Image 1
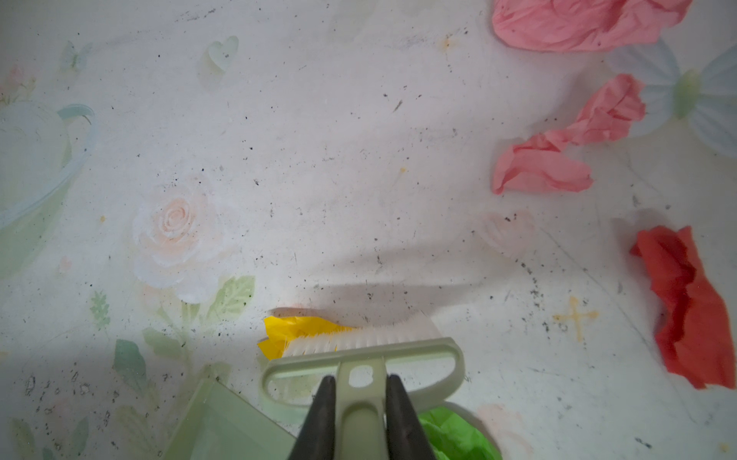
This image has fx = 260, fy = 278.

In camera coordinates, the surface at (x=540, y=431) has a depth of 16.6 centimetres.
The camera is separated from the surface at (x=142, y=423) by 22.5 centimetres.
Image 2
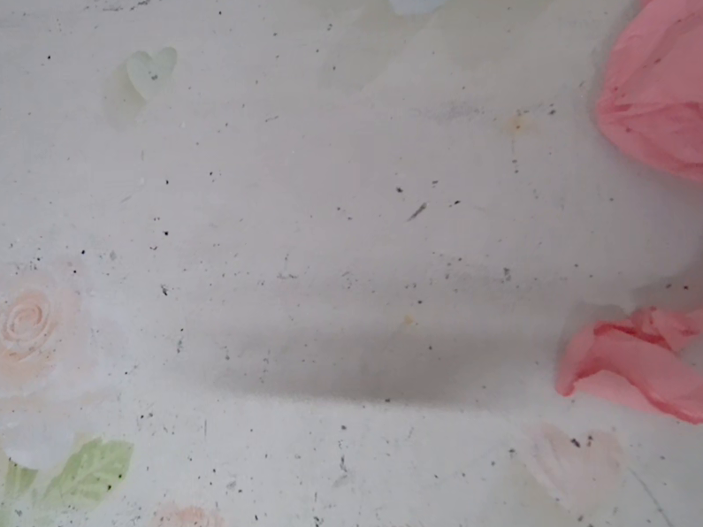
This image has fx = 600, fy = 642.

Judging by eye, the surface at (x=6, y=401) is 29.6 centimetres from the camera.
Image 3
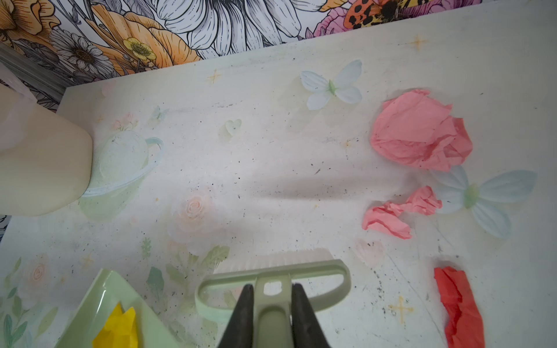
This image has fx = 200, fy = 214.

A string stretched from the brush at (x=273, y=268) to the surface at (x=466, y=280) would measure 24.3 centimetres.
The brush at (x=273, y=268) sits 10.6 centimetres from the camera.
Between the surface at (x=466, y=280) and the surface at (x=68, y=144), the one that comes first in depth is the surface at (x=466, y=280).
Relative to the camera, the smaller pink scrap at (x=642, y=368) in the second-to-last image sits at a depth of 24.5 centimetres.
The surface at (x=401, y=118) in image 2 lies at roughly 31.5 centimetres from the camera.
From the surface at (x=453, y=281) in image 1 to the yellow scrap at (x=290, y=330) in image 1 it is 12.7 centimetres.
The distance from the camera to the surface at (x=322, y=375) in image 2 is 27.7 centimetres.
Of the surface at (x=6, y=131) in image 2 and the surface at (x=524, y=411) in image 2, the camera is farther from the surface at (x=6, y=131) in image 2.
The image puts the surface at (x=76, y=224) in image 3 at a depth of 41.5 centimetres.
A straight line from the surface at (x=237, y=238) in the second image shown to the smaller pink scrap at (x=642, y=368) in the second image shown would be 18.8 centimetres long.
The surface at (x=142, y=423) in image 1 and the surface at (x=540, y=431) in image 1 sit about 31.5 centimetres from each other.
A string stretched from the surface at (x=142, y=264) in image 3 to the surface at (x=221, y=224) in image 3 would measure 16.2 centimetres.
